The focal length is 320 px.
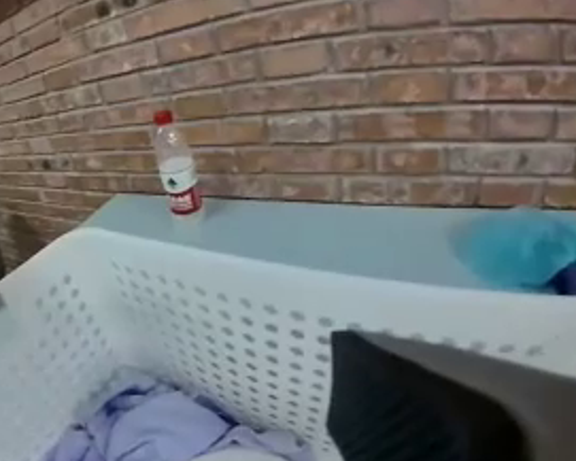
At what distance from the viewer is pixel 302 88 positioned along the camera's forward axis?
1.738 ft

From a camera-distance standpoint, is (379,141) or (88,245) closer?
(88,245)

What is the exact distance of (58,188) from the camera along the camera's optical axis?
79.4cm

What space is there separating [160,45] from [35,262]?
49.9cm

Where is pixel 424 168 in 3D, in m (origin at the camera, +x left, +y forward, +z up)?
(-0.234, 0.577, 0.096)

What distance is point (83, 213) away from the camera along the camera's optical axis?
83.1 cm

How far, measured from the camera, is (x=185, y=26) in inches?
19.10

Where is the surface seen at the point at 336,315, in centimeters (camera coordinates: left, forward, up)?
(-2.8, 18.9, -4.6)

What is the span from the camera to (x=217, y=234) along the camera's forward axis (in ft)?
1.928

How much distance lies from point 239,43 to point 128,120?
30.6 cm

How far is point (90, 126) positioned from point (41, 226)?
1.859 feet

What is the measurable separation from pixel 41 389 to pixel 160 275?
0.145m

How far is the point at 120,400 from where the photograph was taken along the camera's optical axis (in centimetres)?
25.7

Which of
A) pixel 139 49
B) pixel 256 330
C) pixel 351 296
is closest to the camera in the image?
pixel 351 296

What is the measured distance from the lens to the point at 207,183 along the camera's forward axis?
676 millimetres

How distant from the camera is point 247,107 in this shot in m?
0.564

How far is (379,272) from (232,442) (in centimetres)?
30.8

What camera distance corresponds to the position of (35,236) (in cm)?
99.0

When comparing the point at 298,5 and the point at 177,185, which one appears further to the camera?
the point at 177,185

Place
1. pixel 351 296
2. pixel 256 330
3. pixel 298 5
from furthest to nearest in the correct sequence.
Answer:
pixel 298 5, pixel 256 330, pixel 351 296

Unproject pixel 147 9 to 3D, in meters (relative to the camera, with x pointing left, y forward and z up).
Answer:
(0.225, 0.468, 0.408)

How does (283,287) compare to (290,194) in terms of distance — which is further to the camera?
(290,194)

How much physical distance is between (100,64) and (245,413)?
67.6 cm
